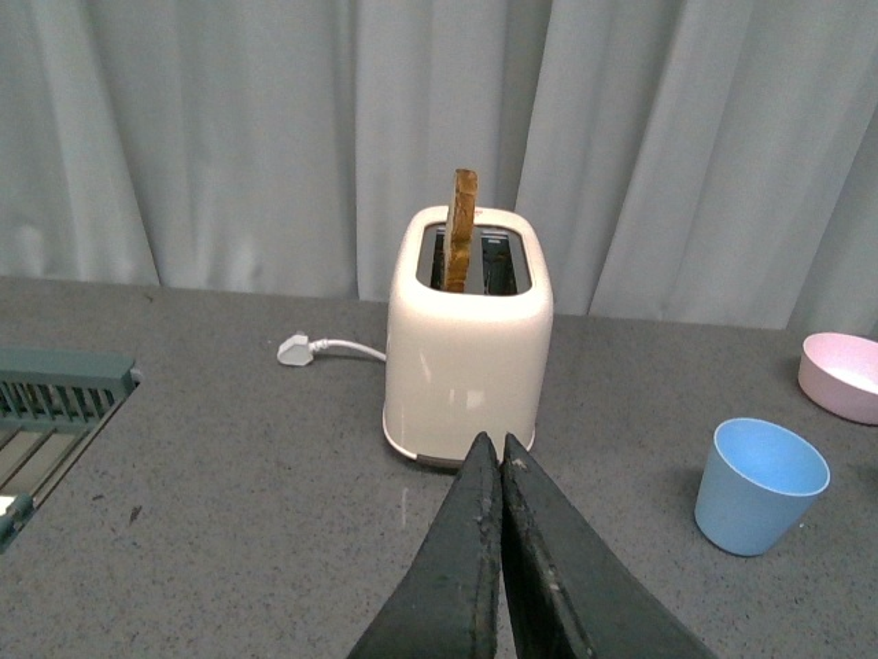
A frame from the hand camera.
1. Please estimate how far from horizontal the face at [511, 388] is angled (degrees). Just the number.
88
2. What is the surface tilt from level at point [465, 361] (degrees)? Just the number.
89
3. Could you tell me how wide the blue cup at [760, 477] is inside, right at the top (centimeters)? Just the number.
7.2
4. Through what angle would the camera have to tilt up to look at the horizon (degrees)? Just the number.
31
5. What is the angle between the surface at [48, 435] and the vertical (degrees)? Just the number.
68
